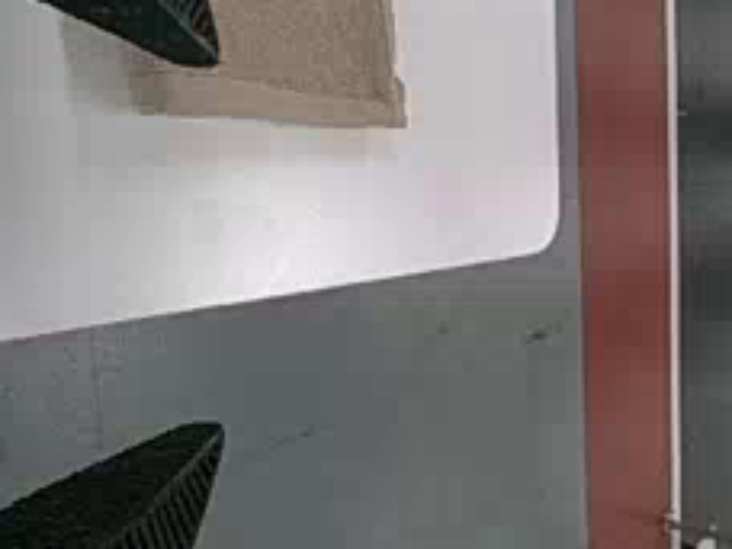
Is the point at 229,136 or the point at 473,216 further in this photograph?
the point at 473,216

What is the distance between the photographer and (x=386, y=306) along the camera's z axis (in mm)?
1601

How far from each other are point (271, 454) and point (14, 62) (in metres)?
1.193

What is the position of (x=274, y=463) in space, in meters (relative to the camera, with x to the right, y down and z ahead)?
(-0.166, 0.361, 1.405)

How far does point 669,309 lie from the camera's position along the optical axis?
2879mm

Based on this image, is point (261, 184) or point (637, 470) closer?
point (261, 184)

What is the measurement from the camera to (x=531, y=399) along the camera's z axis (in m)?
2.083

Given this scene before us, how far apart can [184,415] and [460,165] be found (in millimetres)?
921

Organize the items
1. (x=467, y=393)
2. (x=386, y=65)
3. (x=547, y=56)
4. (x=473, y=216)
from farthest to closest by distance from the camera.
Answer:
(x=467, y=393), (x=547, y=56), (x=473, y=216), (x=386, y=65)

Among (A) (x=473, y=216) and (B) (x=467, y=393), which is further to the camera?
(B) (x=467, y=393)

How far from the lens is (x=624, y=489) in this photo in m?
2.607

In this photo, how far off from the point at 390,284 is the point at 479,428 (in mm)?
547

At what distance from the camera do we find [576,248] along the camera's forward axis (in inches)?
88.43

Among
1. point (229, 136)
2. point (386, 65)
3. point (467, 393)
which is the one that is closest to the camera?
point (229, 136)

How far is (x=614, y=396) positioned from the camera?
8.222ft

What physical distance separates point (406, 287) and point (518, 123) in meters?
1.142

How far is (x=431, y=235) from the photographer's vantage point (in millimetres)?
450

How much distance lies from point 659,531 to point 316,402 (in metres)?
2.171

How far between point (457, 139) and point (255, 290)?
0.603ft

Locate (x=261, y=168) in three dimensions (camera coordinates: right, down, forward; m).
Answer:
(-0.049, -0.052, 0.356)

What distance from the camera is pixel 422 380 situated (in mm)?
1709

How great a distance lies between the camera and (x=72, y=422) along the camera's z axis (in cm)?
113.1

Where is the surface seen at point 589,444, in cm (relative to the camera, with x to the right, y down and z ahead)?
(78.2, 60.1, 237.5)
